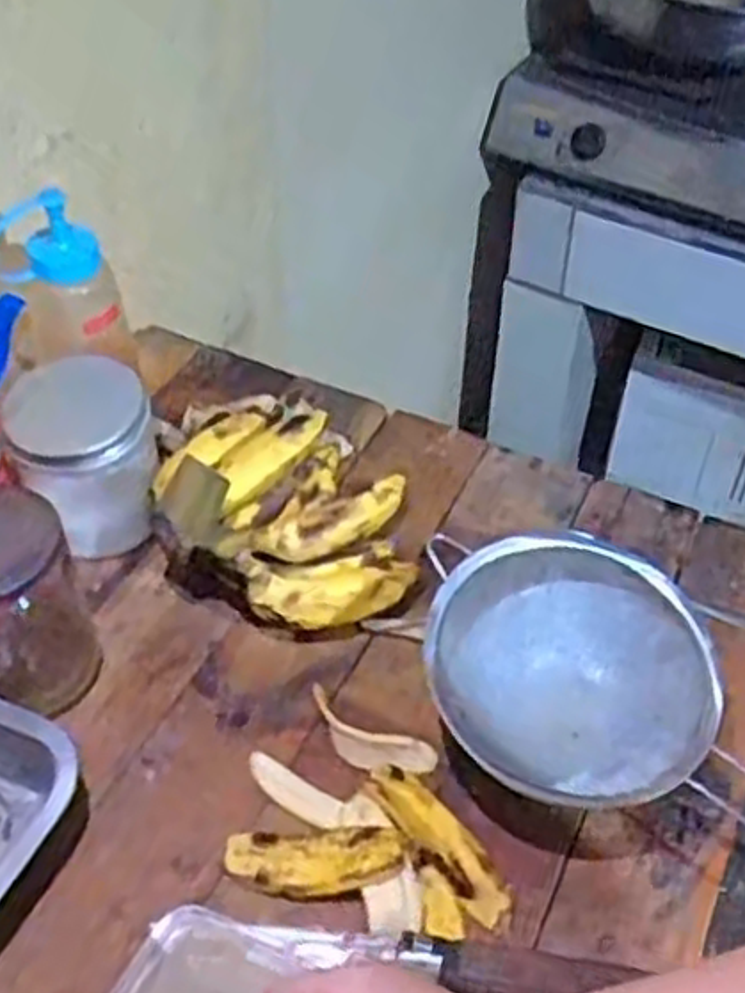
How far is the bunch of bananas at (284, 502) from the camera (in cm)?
73.7
